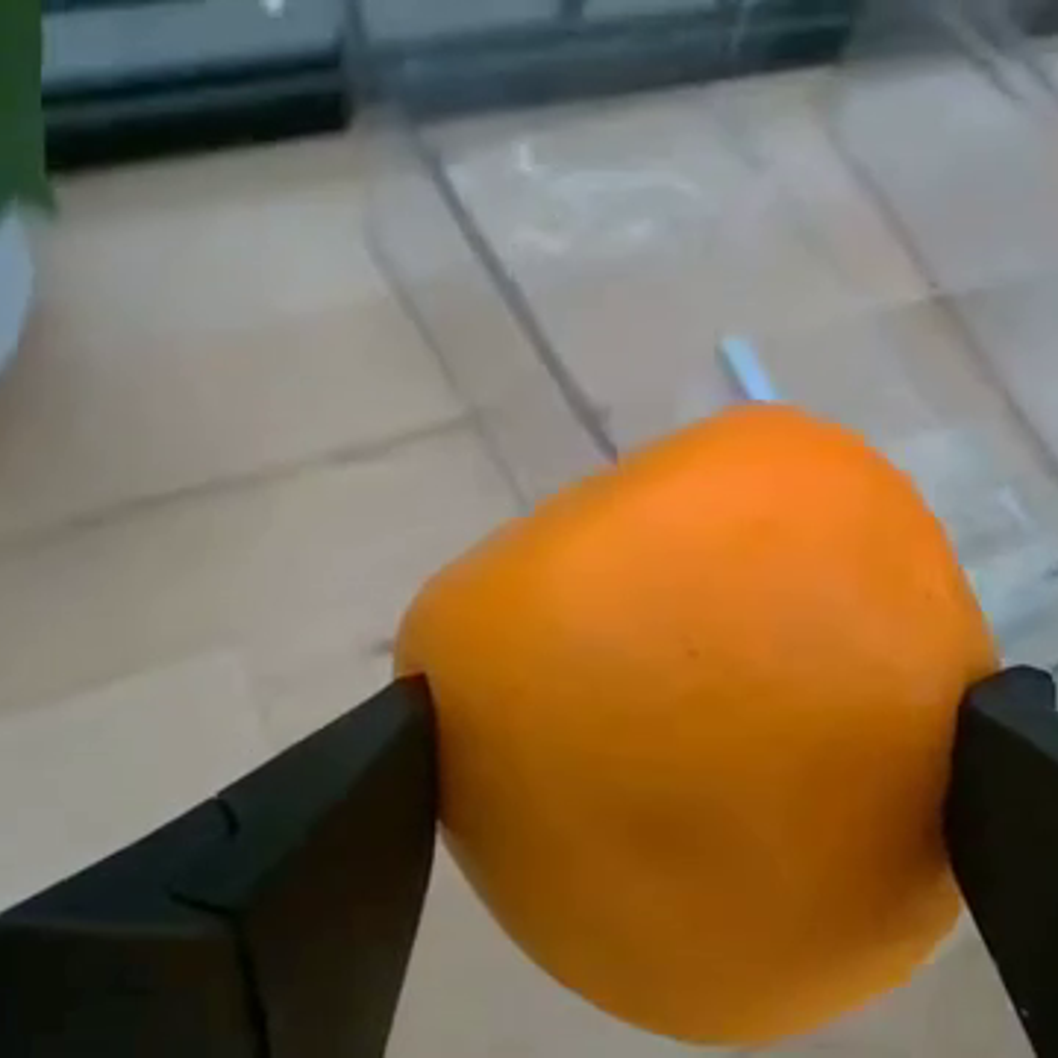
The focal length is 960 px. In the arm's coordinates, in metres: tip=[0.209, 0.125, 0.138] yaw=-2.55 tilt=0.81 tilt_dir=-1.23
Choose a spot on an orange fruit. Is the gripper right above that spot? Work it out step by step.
Orange fruit: at (689, 721)
Where the gripper would land: (677, 705)
Gap right in the image ≈ -0.006 m
Gap up in the image ≈ -0.007 m
Image right, in the arm's axes = (cos(yaw), sin(yaw)) = (cos(-2.55), sin(-2.55)) = (-0.830, -0.558)
Image up, in the arm's axes = (-sin(yaw), cos(yaw)) = (0.558, -0.830)
Move = gap right * image right + gap up * image up = -0.006 * (-0.830, -0.558) + (-0.007) * (0.558, -0.830) = (0.001, 0.009) m
Goal = tip + move = (0.209, 0.125) + (0.001, 0.009) = (0.210, 0.134) m
Length of the move = sqrt(0.001^2 + 0.009^2) = 0.009 m
Lined up (within 0.02 m)? 0.009 < 0.02, so yes
